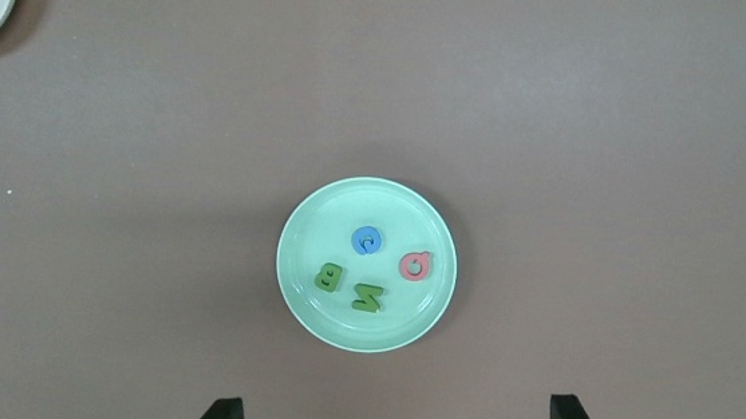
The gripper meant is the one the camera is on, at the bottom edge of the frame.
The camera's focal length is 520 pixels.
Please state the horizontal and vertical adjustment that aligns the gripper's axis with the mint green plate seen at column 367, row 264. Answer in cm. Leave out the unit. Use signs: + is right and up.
[-5.8, -4.5]
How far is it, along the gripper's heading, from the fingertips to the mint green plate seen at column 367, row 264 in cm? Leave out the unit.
42.7
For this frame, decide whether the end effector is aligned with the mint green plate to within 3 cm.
No
